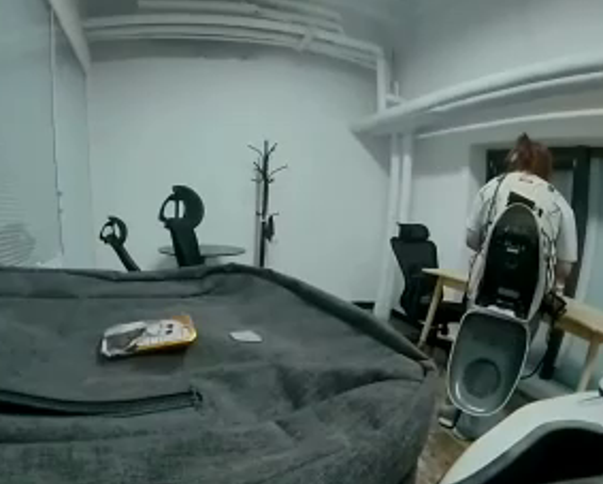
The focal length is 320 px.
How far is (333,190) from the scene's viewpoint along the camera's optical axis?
12.138 ft

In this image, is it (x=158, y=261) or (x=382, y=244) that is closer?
(x=158, y=261)

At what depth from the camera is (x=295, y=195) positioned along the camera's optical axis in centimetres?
350.7

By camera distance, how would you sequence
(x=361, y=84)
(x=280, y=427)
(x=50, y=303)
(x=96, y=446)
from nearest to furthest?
1. (x=96, y=446)
2. (x=280, y=427)
3. (x=50, y=303)
4. (x=361, y=84)

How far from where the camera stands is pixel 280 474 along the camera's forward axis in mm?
99

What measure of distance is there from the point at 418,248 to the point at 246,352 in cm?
299.3

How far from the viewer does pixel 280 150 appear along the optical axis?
342.3 cm

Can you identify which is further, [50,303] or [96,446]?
[50,303]

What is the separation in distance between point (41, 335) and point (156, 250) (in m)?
2.964

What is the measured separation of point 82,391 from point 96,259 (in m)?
2.936

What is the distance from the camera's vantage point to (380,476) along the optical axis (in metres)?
0.108

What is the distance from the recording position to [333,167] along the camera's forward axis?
12.097 ft

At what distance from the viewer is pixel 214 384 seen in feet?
0.569

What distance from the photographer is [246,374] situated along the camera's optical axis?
187mm

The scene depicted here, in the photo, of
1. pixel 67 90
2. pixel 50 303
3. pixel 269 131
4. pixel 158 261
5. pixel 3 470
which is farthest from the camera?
pixel 269 131

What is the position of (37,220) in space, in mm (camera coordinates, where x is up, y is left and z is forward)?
(176, 1185, 1185)

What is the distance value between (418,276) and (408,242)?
335 millimetres

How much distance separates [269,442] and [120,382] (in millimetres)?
97

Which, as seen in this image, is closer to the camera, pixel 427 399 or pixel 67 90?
pixel 427 399

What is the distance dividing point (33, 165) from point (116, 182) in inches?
63.04

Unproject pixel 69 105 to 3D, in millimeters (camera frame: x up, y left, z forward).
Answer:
(1074, 1477, 1869)

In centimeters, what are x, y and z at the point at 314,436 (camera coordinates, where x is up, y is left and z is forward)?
(-8.1, -1.1, 12.8)

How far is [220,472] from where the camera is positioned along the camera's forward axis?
3.83 inches
